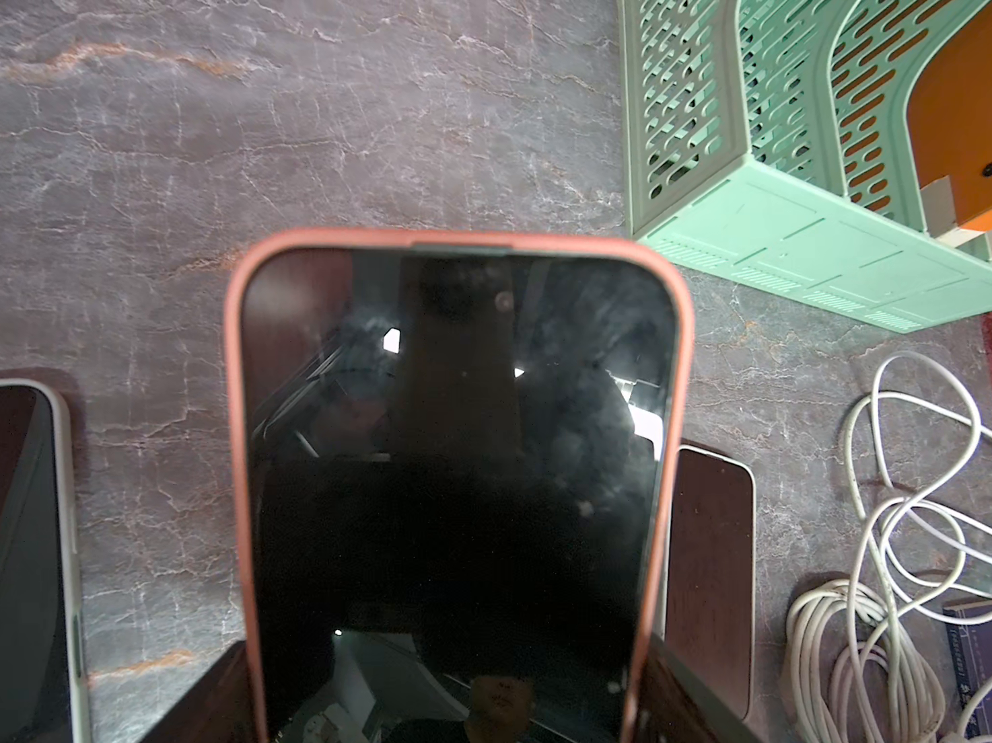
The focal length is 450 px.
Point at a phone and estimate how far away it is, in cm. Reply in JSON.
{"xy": [379, 463], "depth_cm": 7.9}
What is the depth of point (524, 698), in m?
0.085
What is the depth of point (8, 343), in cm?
18.6
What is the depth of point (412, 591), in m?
0.082
